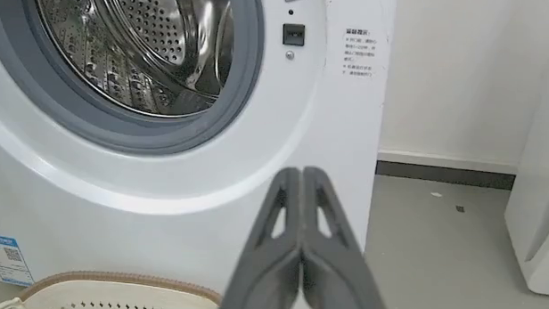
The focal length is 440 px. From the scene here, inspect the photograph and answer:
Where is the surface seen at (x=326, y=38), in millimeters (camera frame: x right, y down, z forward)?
(51, -112, 421)

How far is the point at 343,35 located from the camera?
414 millimetres

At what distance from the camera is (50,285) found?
0.597 metres

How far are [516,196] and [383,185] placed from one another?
300 millimetres

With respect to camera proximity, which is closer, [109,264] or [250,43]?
[250,43]

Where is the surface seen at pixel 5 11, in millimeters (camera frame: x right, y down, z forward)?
(-317, -169, 524)

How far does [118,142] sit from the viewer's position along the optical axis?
56.9cm

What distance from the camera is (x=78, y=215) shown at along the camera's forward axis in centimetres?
62.5

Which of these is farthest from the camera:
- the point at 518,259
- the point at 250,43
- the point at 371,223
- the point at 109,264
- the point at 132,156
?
the point at 371,223

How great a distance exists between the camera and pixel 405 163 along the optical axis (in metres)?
1.038

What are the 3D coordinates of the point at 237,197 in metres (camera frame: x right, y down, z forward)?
(-0.045, 0.053, 0.546)

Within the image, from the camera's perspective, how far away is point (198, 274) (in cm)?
63.1

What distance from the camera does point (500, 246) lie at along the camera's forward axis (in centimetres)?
85.8

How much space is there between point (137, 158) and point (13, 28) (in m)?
0.214

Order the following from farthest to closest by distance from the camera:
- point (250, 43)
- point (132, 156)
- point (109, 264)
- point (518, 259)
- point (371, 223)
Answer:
1. point (371, 223)
2. point (518, 259)
3. point (109, 264)
4. point (132, 156)
5. point (250, 43)

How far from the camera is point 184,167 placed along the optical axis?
564 millimetres

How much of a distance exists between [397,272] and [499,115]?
1.359 ft

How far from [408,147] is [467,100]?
16.9 cm

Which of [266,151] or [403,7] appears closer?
[266,151]

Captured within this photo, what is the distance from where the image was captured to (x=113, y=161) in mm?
585

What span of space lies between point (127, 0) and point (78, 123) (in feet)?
1.318

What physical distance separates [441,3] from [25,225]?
0.827 m
